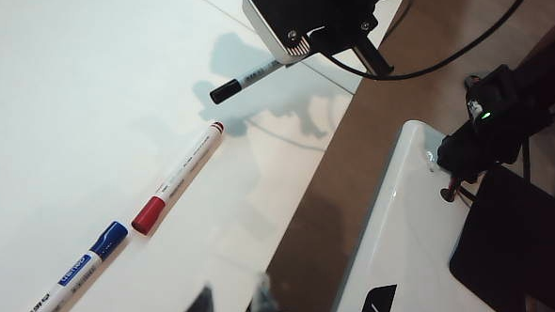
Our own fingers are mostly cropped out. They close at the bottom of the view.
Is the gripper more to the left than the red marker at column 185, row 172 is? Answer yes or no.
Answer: No.
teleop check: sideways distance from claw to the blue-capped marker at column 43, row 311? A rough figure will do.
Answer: Left 162 millimetres.
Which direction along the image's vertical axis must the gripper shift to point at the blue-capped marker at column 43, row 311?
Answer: Down.
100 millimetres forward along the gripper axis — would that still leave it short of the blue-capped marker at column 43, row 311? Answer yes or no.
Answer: Yes.
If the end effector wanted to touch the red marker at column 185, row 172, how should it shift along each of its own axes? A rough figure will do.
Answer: Left 83 millimetres; down 159 millimetres; forward 285 millimetres.
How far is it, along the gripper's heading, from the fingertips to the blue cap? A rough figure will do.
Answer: Around 212 millimetres.
